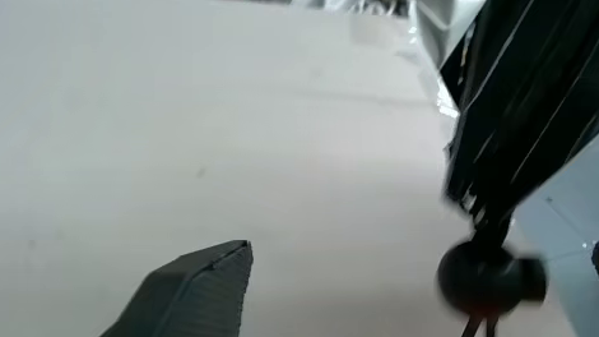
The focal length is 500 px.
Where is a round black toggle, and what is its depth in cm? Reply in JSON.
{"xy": [490, 276], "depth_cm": 8.5}
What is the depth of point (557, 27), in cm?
8.9
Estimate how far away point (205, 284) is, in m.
0.077
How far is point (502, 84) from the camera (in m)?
0.089
